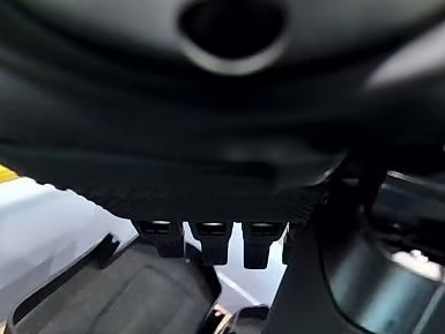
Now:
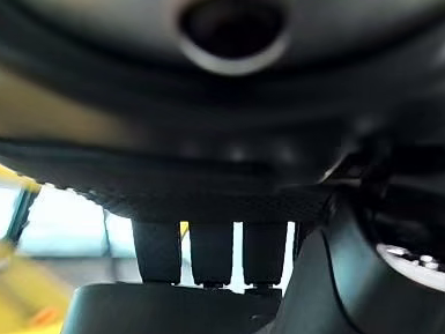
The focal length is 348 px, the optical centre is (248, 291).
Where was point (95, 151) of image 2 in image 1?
on the gripper
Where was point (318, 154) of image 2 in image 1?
on the gripper
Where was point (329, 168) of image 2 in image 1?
on the gripper
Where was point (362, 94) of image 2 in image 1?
on the gripper
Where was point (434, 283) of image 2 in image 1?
moved
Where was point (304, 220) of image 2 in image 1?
on the gripper
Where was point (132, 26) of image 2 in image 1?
on the gripper
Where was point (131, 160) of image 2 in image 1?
on the gripper
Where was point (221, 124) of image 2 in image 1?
on the gripper
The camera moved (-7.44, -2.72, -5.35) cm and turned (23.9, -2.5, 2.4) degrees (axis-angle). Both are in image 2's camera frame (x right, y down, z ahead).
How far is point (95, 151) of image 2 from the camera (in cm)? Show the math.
Match in image 1: it moves with the camera, so can't triangulate
Estimated depth ≈ 6.0 cm
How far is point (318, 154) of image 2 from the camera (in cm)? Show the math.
Match in image 1: it moves with the camera, so can't triangulate
Estimated depth ≈ 6.0 cm
